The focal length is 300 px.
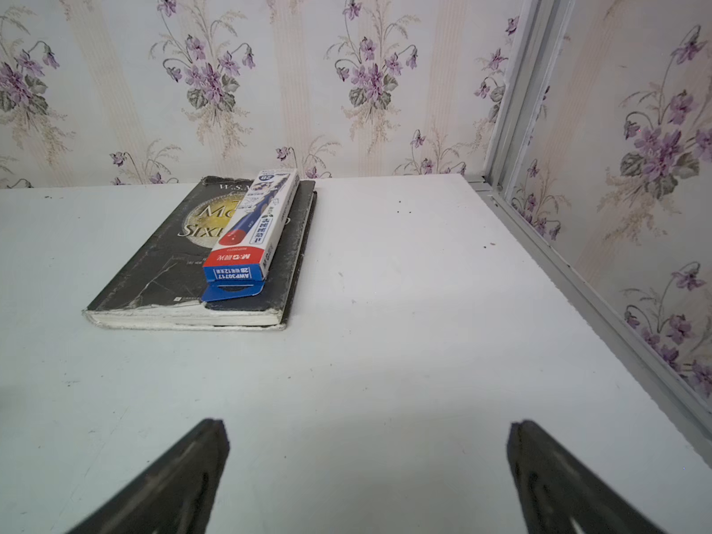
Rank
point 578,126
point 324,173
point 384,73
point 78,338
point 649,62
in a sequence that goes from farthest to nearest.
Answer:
1. point 324,173
2. point 384,73
3. point 578,126
4. point 649,62
5. point 78,338

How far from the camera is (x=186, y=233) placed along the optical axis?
1.016ft

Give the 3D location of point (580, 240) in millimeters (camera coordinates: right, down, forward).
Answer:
(282, -31, 372)

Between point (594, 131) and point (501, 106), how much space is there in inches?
6.33

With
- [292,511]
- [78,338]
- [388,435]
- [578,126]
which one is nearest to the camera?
[292,511]

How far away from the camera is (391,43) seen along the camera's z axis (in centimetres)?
41.7

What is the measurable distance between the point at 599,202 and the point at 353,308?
314 mm

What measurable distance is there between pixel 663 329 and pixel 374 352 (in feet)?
0.946

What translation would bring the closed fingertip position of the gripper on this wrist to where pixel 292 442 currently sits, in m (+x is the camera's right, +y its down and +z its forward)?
(-0.041, 0.049, 0.086)

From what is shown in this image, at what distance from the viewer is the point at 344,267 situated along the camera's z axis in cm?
30.1

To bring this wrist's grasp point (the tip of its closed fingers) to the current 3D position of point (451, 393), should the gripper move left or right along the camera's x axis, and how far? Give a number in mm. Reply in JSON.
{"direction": "right", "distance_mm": 64}

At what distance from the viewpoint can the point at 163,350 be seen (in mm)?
229

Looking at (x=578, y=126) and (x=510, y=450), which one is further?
(x=578, y=126)

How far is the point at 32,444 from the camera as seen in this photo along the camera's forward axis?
179 mm

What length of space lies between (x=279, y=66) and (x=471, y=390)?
0.442 meters

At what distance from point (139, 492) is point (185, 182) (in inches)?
19.28

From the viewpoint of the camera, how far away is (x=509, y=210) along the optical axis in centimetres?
44.7

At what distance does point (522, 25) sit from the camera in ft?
1.333

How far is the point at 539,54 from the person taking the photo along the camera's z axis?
0.404 m

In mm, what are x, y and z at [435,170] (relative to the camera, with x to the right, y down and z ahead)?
(141, -158, 525)

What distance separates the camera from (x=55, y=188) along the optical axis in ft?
1.369

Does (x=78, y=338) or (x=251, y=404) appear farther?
(x=78, y=338)

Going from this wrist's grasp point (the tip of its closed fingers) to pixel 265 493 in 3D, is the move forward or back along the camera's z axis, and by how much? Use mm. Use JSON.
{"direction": "forward", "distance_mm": 67}

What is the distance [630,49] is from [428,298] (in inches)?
12.46

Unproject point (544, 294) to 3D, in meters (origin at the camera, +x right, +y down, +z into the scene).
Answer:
(0.177, 0.024, 0.278)

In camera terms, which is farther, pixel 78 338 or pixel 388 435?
pixel 78 338

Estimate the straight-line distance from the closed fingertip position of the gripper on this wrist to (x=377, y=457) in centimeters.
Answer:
9.8
